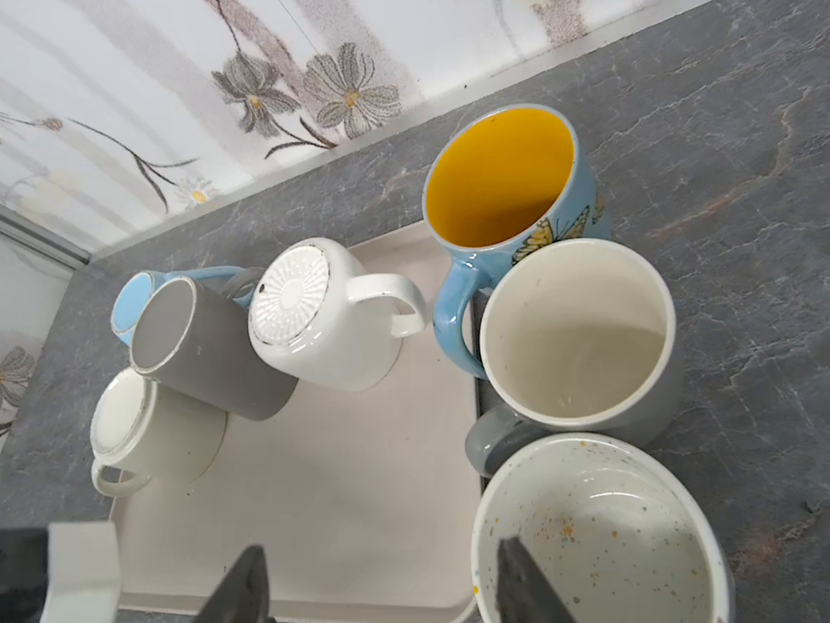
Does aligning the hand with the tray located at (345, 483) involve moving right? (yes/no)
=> No
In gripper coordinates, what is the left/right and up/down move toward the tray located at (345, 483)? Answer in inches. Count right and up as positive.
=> -0.8, -7.7
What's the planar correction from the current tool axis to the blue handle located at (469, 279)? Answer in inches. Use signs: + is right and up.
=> 1.9, -0.9
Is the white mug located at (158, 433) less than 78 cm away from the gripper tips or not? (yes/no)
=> Yes
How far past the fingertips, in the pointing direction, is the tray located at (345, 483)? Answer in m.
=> 0.206
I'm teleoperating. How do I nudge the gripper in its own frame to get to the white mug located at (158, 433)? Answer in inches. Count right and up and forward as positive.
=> -7.0, -7.7, 10.1
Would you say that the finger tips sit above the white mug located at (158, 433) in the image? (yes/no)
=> No
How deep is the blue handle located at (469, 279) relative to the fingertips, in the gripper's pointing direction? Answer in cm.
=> 16.8
